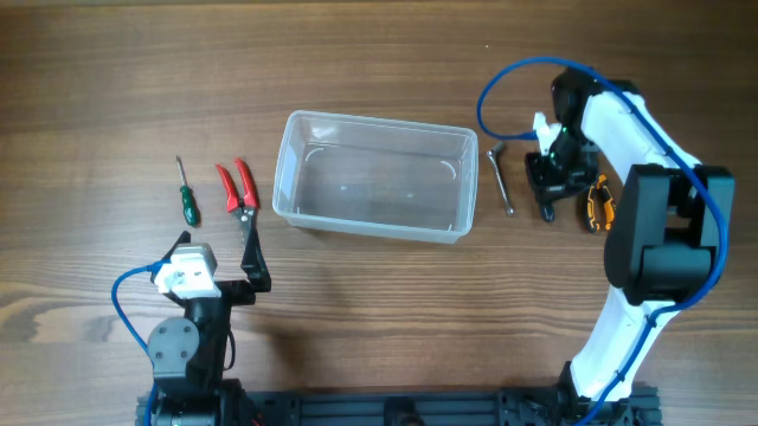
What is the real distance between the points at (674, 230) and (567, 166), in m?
0.272
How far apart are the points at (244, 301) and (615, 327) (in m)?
0.455
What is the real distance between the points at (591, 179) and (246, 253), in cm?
52.6
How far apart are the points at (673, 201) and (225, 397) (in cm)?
53.5
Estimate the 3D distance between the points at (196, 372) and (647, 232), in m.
0.492
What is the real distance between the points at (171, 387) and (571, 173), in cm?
61.3
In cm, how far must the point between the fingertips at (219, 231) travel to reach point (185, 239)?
4.9
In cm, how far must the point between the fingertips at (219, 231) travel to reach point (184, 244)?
5.3
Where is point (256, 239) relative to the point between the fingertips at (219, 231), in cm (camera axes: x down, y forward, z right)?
1.1, -1.0, 5.4
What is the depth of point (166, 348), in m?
0.581
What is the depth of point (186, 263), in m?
0.757
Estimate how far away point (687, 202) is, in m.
0.541
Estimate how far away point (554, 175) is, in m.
0.825
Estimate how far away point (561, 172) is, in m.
0.811
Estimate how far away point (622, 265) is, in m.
0.531
